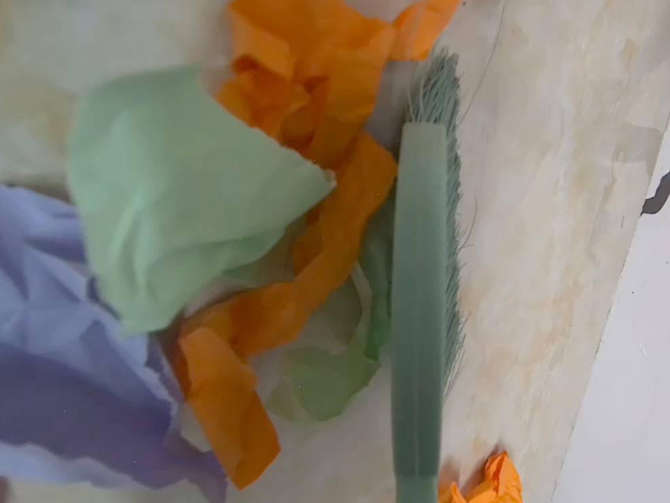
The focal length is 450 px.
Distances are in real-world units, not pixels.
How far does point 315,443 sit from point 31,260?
0.114 meters

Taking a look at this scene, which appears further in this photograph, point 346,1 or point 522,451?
point 522,451

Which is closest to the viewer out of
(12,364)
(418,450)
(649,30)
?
(418,450)

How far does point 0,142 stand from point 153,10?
0.037 metres

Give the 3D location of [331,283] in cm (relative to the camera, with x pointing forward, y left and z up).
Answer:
(13.3, 0.0, -0.9)

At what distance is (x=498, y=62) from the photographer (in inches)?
6.73

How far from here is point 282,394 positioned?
0.158 meters

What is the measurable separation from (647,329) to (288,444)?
40.9 centimetres

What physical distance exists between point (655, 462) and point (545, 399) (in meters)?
0.220

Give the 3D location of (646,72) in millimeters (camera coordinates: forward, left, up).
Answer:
(262, -197, 107)

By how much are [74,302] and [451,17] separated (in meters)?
0.132

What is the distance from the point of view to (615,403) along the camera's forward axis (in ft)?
1.476

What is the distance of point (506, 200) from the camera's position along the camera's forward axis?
0.681ft

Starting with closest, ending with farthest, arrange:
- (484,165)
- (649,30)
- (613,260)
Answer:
(484,165) → (649,30) → (613,260)

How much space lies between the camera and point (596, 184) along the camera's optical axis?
0.268 meters

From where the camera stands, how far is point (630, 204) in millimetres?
324

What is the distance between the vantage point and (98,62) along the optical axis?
9.9cm

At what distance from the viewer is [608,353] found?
0.442m

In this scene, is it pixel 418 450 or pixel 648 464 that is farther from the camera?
pixel 648 464

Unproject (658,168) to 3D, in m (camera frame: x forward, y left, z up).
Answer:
(0.364, -0.290, 0.071)

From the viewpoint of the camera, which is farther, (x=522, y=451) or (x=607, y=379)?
(x=607, y=379)

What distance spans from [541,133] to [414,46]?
0.338 ft

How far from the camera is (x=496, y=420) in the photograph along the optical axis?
0.289 metres
